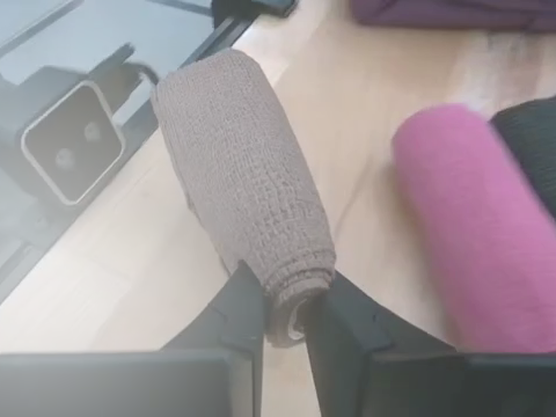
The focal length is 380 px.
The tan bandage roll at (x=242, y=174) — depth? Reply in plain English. About 10.4 cm from the camera.
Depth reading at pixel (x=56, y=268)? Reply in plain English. Looks like 15.1 cm.
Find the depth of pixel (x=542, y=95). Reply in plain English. 22.2 cm, roughly.
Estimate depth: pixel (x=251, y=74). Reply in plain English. Approximately 12.7 cm.
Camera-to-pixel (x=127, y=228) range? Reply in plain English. It's about 16.4 cm away.
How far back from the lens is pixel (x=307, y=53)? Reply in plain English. Depth: 24.2 cm.
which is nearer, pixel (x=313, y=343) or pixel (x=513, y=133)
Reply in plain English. Pixel (x=313, y=343) is nearer the lens.
